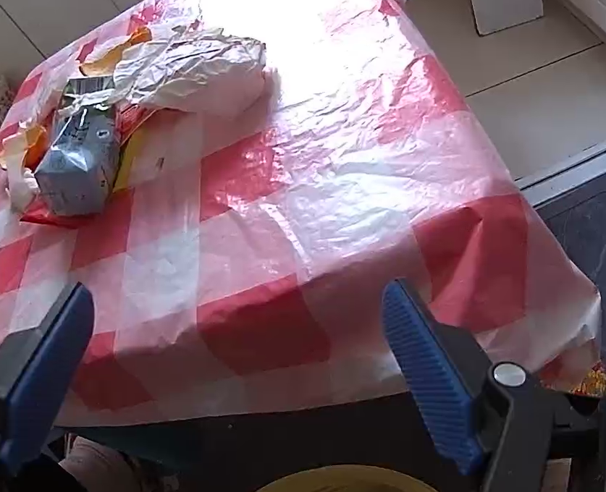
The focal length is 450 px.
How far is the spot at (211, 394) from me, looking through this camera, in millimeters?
238 millimeters

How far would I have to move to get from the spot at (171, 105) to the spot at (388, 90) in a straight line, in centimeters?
14.6 centimeters

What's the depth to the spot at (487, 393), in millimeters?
78 millimeters

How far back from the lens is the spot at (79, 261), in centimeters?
28.1 centimeters

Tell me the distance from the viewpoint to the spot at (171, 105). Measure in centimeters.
28.4 centimeters

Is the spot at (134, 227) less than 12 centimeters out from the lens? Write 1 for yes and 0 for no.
0

